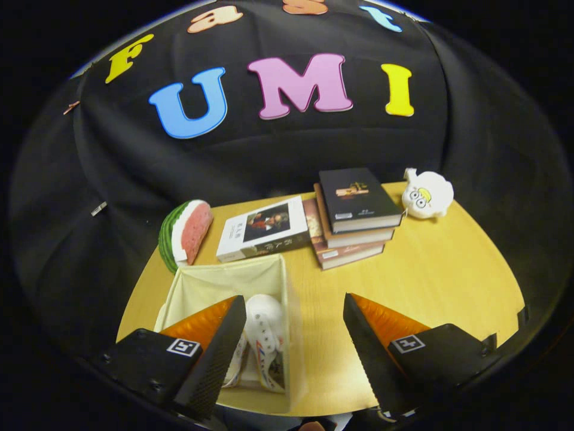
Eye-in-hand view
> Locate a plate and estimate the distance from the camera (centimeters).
Not in view
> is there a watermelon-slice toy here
Yep
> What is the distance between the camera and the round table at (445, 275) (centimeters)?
33.9 cm
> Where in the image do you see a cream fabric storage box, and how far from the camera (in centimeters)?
(242, 276), 32.3 cm
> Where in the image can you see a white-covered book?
(263, 230)
